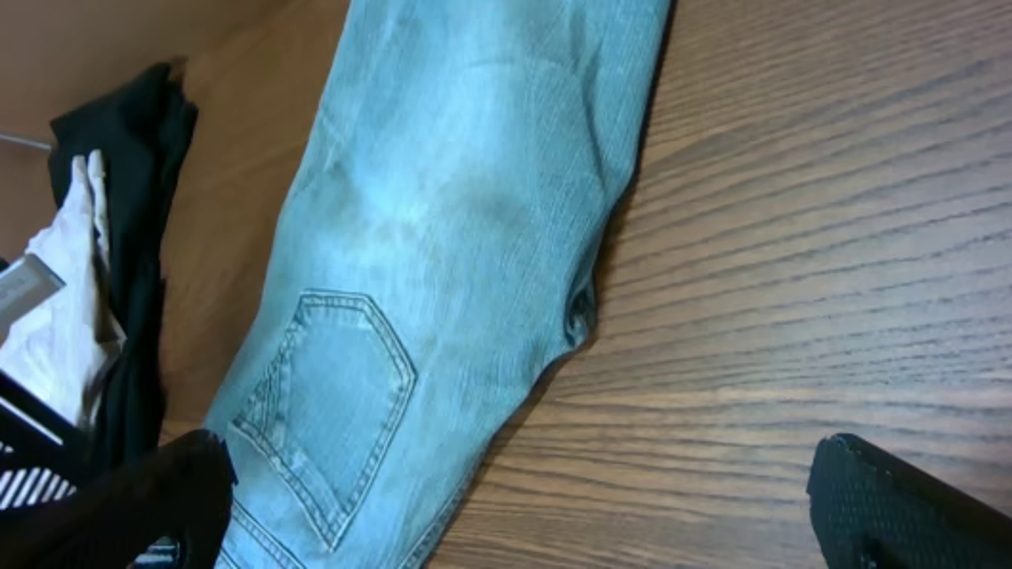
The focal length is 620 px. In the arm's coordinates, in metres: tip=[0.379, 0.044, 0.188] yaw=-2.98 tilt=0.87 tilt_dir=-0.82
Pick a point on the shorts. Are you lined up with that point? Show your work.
Shorts: pixel (468, 165)
Spot straight below the gripper: (787, 427)
Offset right in the picture ≈ -0.160 m
Offset up in the picture ≈ 0.146 m
Picture right, in the arm's axes = (cos(yaw), sin(yaw)) = (cos(-2.98), sin(-2.98)) = (-0.987, -0.161)
Picture up, in the arm's axes = (-sin(yaw), cos(yaw)) = (0.161, -0.987)
Move = offset right * picture right + offset up * picture up = -0.160 * (-0.987, -0.161) + 0.146 * (0.161, -0.987) = (0.181, -0.118) m
Goal = tip + move = (0.379, 0.044) + (0.181, -0.118) = (0.560, -0.074) m
Length of the move = sqrt(0.181^2 + (-0.118)^2) = 0.216 m
Lined up (within 0.02 m)? 0.216 >= 0.02, so no
